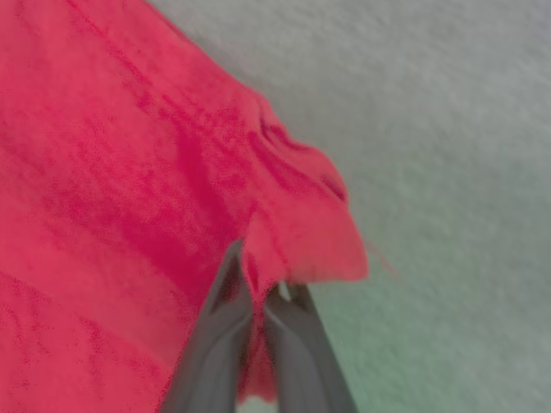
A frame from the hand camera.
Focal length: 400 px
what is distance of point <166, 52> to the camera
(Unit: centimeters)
13.7 cm
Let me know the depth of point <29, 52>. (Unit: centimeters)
13.7 cm
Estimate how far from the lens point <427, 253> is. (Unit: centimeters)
14.3 cm
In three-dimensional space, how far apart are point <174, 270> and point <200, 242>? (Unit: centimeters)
1.2 cm
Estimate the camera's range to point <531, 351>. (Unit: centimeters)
14.6 cm
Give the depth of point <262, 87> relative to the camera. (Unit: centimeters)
14.1 cm
